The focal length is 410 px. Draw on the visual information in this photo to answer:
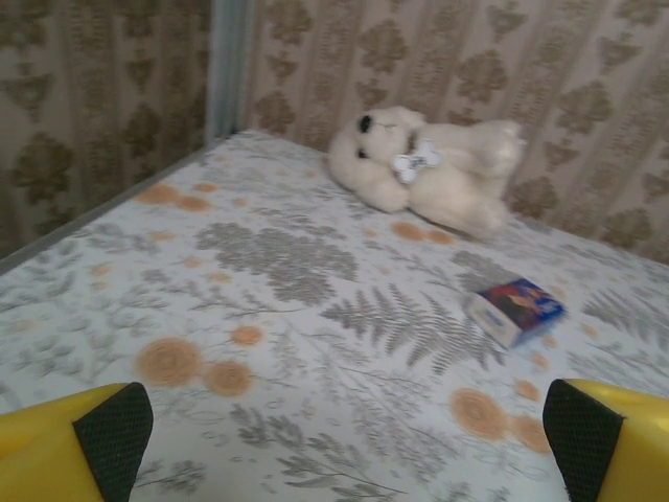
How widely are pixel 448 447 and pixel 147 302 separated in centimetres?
23.4

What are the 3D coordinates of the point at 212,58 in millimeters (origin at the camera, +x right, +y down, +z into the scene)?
(-182, -282, 589)

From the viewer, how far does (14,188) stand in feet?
1.173

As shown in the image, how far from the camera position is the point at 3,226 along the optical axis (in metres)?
0.360

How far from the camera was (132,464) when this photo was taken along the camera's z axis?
0.087m

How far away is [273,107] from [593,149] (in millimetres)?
475

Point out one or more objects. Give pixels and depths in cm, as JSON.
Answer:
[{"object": "small dark pack", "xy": [514, 307], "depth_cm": 35.5}]

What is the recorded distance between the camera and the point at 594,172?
574mm

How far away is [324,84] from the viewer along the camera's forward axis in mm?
611

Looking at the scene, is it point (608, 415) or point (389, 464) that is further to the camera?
point (389, 464)

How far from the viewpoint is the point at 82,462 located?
0.234 ft

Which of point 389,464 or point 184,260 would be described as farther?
point 184,260

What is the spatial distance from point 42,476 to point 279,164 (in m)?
0.514

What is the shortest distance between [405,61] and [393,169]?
0.194 meters

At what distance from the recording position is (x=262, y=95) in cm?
64.3

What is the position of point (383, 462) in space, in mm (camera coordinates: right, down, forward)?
(27, 127, 243)

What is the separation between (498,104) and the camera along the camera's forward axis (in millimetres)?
564

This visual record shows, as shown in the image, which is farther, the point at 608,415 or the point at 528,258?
the point at 528,258
